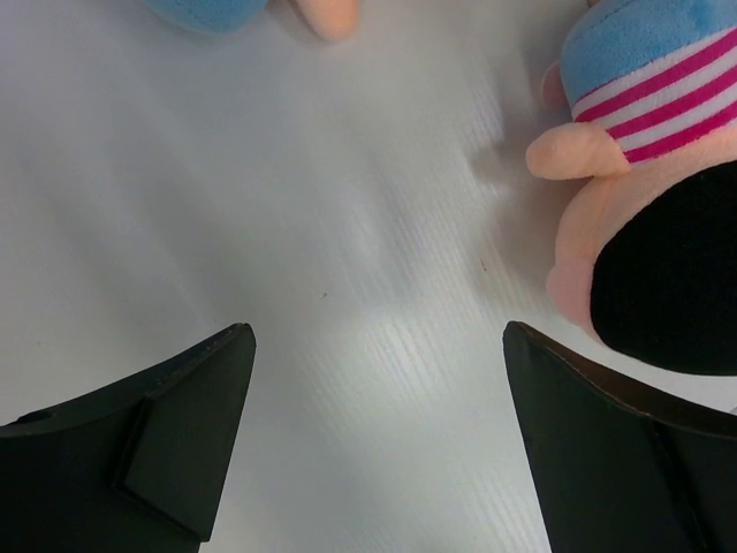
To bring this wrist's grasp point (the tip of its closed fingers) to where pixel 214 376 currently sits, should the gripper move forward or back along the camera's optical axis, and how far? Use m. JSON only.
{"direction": "back", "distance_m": 0.033}

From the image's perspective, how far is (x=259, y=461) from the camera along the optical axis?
0.244m

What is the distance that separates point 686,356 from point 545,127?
0.418 ft

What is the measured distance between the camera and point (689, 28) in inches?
6.51

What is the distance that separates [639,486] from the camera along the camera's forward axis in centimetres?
7.1

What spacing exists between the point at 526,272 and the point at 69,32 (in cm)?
24.7

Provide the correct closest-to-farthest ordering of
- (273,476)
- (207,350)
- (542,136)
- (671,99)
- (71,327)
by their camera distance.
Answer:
(207,350)
(671,99)
(542,136)
(71,327)
(273,476)

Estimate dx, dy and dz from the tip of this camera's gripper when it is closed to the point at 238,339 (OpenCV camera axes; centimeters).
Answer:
(-4.1, -0.1, -1.5)

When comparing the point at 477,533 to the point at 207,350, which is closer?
the point at 207,350

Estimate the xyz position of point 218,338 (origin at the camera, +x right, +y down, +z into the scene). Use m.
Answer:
(-0.045, 0.017, 0.128)

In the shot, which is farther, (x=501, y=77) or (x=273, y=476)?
(x=273, y=476)

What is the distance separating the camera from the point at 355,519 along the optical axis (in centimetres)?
25.8

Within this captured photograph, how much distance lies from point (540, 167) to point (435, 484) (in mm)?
184

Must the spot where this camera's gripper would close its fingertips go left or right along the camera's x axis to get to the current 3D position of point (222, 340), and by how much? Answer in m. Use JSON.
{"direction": "left", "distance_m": 0.044}

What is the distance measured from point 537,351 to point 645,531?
51 mm

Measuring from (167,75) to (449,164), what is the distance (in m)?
0.140

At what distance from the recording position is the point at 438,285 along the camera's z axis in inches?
9.43

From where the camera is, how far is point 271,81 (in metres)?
0.211

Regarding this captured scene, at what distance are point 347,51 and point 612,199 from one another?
138 millimetres

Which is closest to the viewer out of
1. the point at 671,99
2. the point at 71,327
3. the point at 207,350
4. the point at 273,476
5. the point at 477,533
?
the point at 207,350

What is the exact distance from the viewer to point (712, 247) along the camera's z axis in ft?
0.541

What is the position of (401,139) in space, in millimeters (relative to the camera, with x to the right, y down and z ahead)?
(13, -68, 224)

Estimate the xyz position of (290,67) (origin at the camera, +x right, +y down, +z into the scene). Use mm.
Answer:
(-39, -99, 211)

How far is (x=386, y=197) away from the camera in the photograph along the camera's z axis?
228 millimetres

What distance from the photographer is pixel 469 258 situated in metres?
0.239

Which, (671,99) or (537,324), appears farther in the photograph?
(537,324)

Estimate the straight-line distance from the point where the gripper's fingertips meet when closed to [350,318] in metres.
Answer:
0.088
